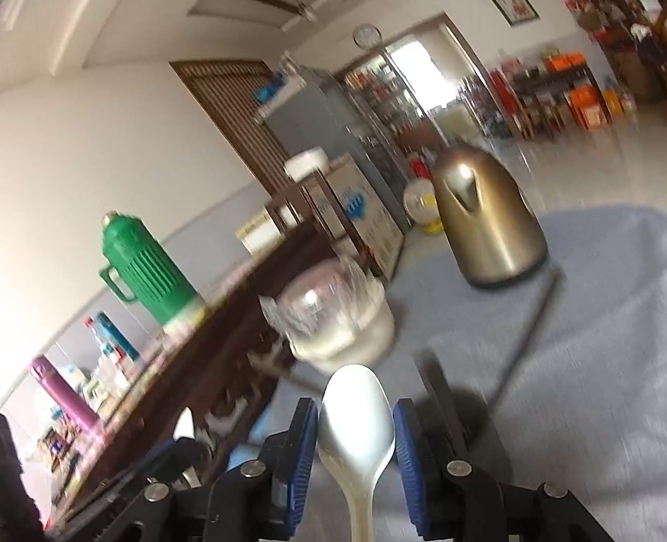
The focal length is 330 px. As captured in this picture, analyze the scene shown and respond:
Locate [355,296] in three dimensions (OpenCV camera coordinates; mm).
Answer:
(32, 37, 460)

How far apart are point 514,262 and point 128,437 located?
624 mm

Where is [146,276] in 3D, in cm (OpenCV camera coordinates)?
(-41.7, -0.1, 64.0)

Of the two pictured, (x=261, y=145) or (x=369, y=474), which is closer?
(x=369, y=474)

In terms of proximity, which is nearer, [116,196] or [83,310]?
[83,310]

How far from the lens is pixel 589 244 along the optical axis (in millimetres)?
389

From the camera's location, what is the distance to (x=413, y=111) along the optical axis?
391.6 centimetres

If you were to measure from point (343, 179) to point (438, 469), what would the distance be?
2262 mm

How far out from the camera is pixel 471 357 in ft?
1.23

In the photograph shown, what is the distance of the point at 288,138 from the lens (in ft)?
9.29

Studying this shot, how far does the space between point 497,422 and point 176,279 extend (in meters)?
0.69

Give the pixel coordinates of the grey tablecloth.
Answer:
[637, 346]

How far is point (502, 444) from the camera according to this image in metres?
0.24

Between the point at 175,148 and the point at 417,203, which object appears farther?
the point at 417,203

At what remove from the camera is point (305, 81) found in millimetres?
2518

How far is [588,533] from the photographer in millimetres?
36

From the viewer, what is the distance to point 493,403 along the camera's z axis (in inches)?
11.42

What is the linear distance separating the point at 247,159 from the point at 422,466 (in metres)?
2.71
